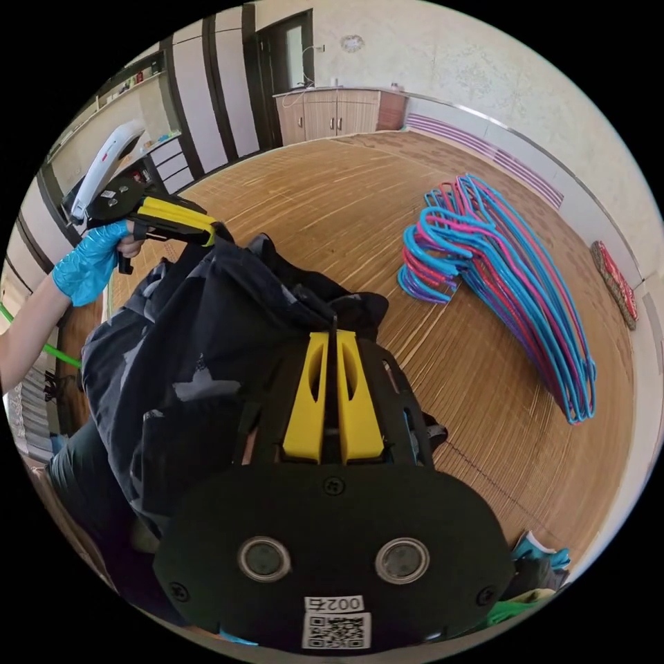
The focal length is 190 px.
1. Please report the distance between the lens and the spot at (465, 379).
19.0 cm
2. Range to the spot at (363, 418)?
6.9 cm
3. Say whether the spot at (482, 246) is located less than 41 cm from the camera that shot this.
yes
4. Looking at this photo, what's the depth of the spot at (362, 201)?
33.2 cm
5. Compute the depth of the spot at (470, 321) in camera coordinates.
22.1 cm
